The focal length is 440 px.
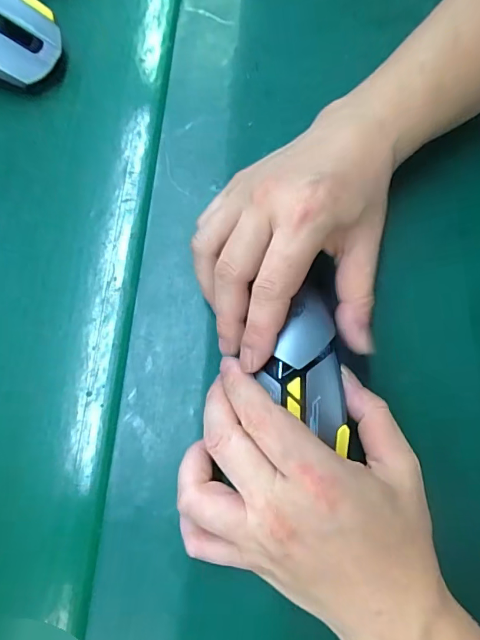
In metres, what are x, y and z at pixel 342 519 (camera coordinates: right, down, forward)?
(0.047, 0.092, 0.197)

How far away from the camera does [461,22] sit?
27.9 cm

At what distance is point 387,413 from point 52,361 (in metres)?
0.209

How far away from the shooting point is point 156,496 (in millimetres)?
254

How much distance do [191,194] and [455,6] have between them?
0.214 meters

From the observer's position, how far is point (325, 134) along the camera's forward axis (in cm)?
25.9

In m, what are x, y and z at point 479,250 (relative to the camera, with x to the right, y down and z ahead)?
(0.182, -0.052, 0.327)

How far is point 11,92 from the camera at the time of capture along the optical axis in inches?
13.54

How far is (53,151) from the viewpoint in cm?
33.2

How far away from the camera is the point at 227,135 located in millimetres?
326

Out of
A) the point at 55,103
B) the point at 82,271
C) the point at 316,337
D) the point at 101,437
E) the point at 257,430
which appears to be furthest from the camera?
the point at 55,103

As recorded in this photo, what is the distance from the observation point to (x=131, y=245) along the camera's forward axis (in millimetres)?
308

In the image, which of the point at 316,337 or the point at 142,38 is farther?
the point at 142,38

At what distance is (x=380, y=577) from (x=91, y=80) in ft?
1.278

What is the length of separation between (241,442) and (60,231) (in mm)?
198

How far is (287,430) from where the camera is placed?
0.213m

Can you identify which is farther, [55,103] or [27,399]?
[55,103]

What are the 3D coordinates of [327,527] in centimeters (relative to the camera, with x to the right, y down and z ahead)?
(4.0, 9.6, 19.9)

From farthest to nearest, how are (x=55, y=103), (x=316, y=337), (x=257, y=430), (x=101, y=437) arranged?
(x=55, y=103) > (x=101, y=437) > (x=316, y=337) > (x=257, y=430)

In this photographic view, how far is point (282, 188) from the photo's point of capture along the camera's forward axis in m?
0.233

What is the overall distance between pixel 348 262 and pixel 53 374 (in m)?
0.198

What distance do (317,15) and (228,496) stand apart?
14.86 inches

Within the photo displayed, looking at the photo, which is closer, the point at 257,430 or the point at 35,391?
the point at 257,430
